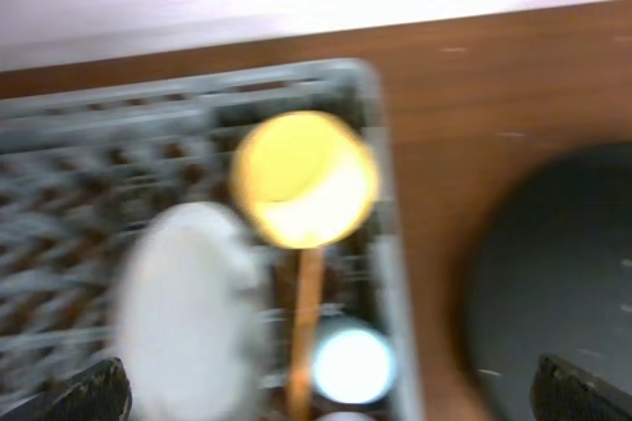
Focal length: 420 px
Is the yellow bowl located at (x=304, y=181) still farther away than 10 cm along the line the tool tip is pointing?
yes
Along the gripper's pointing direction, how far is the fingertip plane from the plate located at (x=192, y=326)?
Along the tool axis, the plate located at (x=192, y=326) sits beyond the tool tip by 19.7 cm.
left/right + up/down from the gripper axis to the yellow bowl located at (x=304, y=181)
To center the yellow bowl located at (x=304, y=181) on the tool axis, the gripper moves 2.2 cm left and 3.3 cm down.
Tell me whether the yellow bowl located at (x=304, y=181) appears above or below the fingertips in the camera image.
In the camera image, the yellow bowl located at (x=304, y=181) is above the fingertips.
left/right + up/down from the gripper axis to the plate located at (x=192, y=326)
To center the plate located at (x=192, y=326) on the tool axis, the gripper moves 11.3 cm left and 14.4 cm down.
